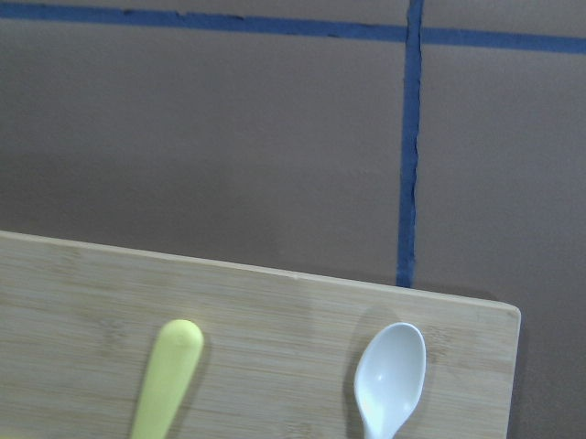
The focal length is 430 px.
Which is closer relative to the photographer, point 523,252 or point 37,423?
point 37,423

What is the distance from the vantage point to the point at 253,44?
243 millimetres

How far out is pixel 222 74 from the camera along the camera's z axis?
9.52 inches

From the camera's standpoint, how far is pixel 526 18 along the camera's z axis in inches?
9.75

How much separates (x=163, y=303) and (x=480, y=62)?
22.2 cm

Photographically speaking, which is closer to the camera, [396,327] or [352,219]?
[396,327]

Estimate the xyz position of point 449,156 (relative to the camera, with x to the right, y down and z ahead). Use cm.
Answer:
(8.8, -3.7, 24.2)

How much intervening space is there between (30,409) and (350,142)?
0.713ft

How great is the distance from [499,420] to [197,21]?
0.896 feet

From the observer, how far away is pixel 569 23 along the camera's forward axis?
0.248 m

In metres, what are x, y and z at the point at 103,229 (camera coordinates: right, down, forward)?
(-0.105, 0.004, 0.235)

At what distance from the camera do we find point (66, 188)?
0.775 ft

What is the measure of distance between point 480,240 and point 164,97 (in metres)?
0.195

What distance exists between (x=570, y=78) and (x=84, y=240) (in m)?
0.292

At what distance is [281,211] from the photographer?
0.780 ft

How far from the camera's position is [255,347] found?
0.724 ft

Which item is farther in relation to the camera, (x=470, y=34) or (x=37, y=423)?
(x=470, y=34)

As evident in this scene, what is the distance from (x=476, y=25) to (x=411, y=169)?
9.4cm

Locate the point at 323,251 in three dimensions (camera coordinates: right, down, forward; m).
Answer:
(0.017, 0.016, 0.237)

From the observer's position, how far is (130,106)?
0.240 m

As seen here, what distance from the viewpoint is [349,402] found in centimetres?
22.1
